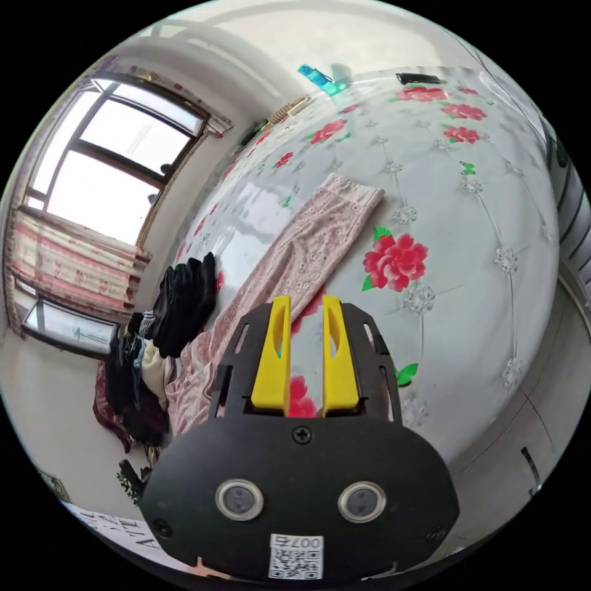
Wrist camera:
How far is the point at 348,227 from where the picture was taken in centimetres? Leave out the unit. 25.4
how far away is the point at 244,277 from the point at 348,227
Give it in centimetres. Leave out the unit. 27.7
farther from camera: the point at 355,374 or the point at 344,292? point at 344,292
